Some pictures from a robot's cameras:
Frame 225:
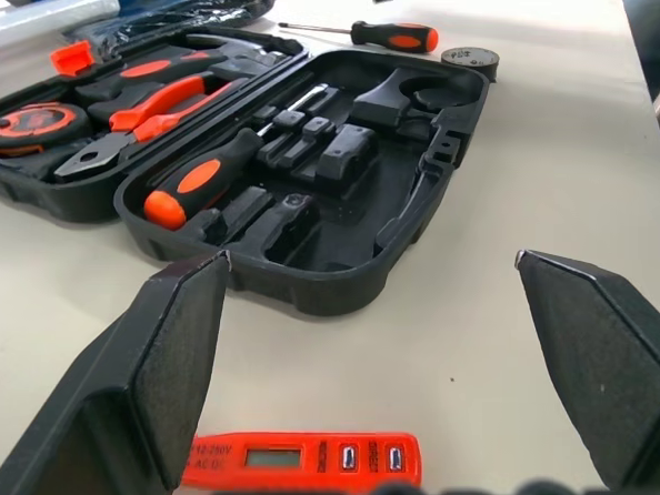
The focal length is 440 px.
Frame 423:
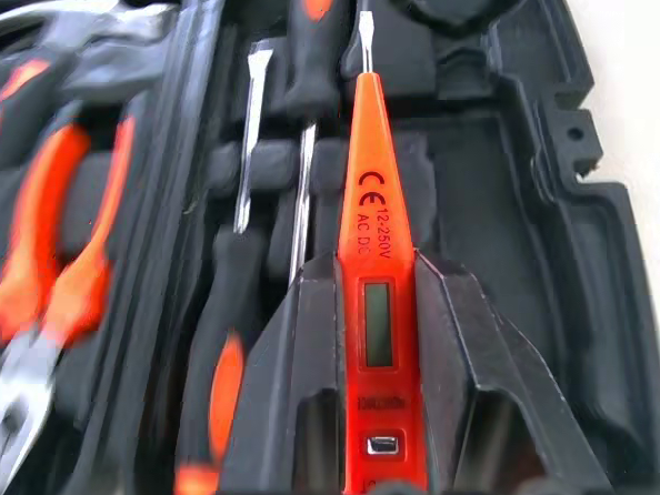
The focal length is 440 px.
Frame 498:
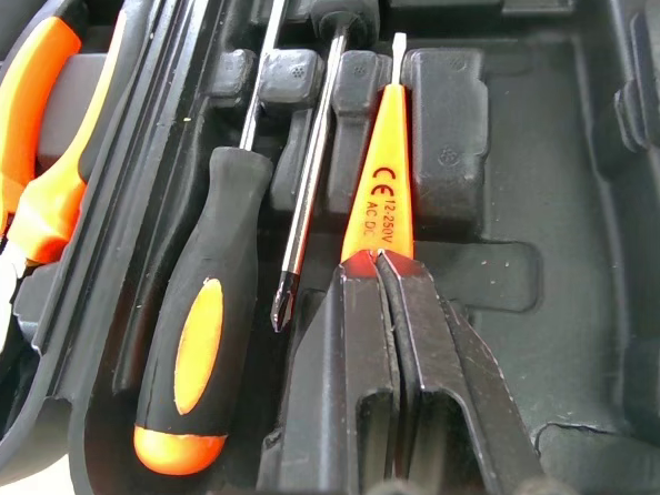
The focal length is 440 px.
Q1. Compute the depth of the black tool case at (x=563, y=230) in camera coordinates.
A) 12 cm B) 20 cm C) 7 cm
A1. A) 12 cm

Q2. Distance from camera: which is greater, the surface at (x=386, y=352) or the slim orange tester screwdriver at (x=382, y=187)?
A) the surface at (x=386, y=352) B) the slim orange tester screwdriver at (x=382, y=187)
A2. B) the slim orange tester screwdriver at (x=382, y=187)

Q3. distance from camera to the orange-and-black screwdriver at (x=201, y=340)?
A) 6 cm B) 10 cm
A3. B) 10 cm

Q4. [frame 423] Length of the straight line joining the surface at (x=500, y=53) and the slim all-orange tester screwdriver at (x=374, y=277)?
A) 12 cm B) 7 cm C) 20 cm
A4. A) 12 cm

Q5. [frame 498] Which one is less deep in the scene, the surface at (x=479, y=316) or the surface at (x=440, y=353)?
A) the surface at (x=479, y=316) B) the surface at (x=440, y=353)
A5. B) the surface at (x=440, y=353)

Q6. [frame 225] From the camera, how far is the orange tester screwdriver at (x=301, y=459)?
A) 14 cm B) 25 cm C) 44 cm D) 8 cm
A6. A) 14 cm

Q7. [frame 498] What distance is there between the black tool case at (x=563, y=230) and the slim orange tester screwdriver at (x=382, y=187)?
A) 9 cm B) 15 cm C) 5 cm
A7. C) 5 cm

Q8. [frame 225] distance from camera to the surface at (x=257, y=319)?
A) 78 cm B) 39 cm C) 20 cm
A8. C) 20 cm

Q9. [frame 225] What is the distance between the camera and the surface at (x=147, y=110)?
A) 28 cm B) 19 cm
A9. A) 28 cm

